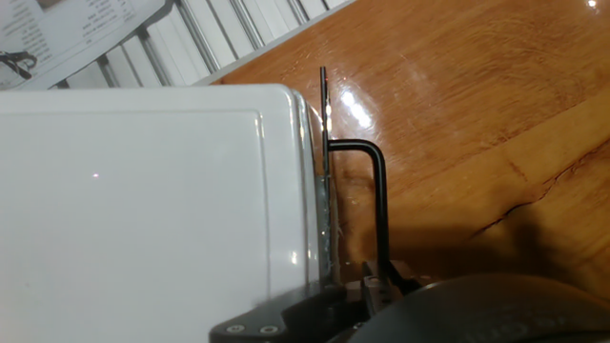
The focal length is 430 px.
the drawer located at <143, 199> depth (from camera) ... 18.2 cm.
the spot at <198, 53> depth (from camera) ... 39.1 cm.
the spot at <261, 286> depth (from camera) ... 17.7 cm.
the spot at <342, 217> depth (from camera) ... 37.6 cm.
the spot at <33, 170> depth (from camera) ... 18.7 cm.
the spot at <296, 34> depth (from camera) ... 37.9 cm.
